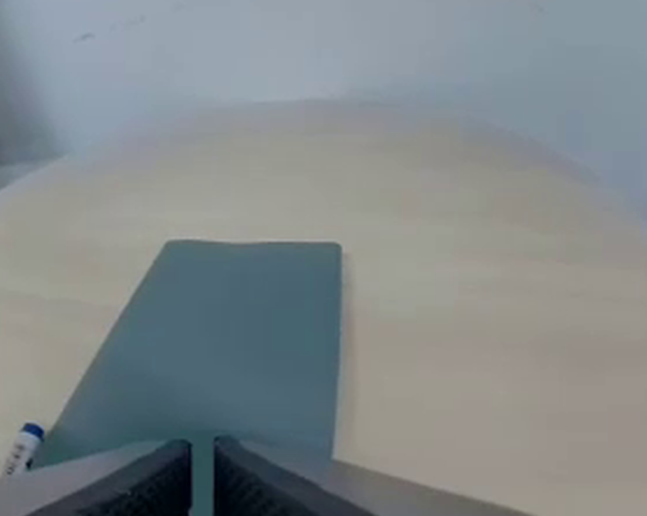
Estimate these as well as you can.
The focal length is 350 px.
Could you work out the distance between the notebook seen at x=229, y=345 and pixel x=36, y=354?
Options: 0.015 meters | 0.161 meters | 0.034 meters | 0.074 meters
0.161 meters
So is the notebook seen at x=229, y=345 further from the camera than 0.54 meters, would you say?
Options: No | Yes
No
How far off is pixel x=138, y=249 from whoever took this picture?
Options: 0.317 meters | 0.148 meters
0.317 meters
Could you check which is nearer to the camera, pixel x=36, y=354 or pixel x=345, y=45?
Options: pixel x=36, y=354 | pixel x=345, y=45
pixel x=36, y=354
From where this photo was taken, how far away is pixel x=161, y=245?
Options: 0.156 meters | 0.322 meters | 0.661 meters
0.322 meters
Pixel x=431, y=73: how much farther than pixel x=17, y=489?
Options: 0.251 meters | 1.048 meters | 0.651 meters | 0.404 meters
0.651 meters
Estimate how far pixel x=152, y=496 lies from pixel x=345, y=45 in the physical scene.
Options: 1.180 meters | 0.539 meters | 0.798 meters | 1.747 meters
0.798 meters
